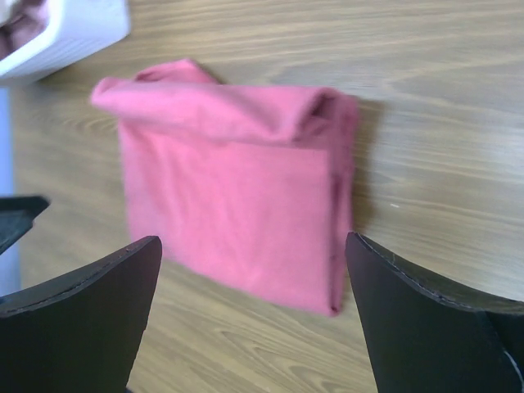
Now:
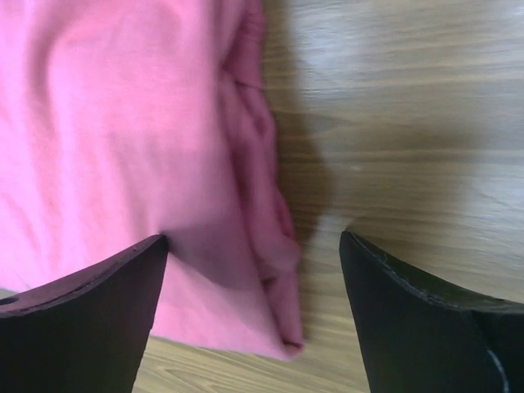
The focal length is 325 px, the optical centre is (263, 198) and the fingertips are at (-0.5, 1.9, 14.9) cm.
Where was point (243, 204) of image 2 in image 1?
[335, 207]
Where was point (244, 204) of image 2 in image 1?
[335, 207]
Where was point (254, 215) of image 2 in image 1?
[339, 215]
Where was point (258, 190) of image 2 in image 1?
[343, 202]
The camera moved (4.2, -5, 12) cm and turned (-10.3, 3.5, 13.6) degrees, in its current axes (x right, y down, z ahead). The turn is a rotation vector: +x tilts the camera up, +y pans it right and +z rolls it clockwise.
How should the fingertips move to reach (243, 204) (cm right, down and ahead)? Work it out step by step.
Match in image 1: (335, 207)
Lens distortion: small
Without the rotation = (335, 207) rotated by (10.3, -3.5, -13.6) degrees = (309, 134)
Disparity in y = 134 - 204 = -70 px
Pixels from centre = 134 - 198 = -64 px
Depth = (focal length · move down - pixels from centre · move ahead) / disparity = (325 · (-5) - (-64) · 12) / (-70) = (-1625 - (-768)) / (-70) = -857 / (-70) = 12.2 cm
Right of the camera = (x - centre x) · depth / focal length = (243 - 263) · 12.2 / 325 = -0.8 cm
Down from the camera = (y - centre y) · depth / focal length = (204 - 198) · 12.2 / 325 = 0.2 cm
Offset = (right, down, depth) - fingertips = (-0.8, 0.2, 12.2) - (-0.5, 1.9, 14.9) = (-0.3, -1.7, -2.7) cm
Between the fingers? no
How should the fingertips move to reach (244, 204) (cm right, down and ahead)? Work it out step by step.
Match in image 1: (335, 207)
Lens distortion: small
Without the rotation = (335, 207) rotated by (10.3, -3.5, -13.6) degrees = (309, 134)
Disparity in y = 134 - 204 = -70 px
Pixels from centre = 134 - 198 = -64 px
Depth = (focal length · move down - pixels from centre · move ahead) / disparity = (325 · (-5) - (-64) · 12) / (-70) = (-1625 - (-768)) / (-70) = -857 / (-70) = 12.2 cm
Right of the camera = (x - centre x) · depth / focal length = (244 - 263) · 12.2 / 325 = -0.7 cm
Down from the camera = (y - centre y) · depth / focal length = (204 - 198) · 12.2 / 325 = 0.2 cm
Offset = (right, down, depth) - fingertips = (-0.7, 0.2, 12.2) - (-0.5, 1.9, 14.9) = (-0.2, -1.7, -2.7) cm
Between the fingers? no
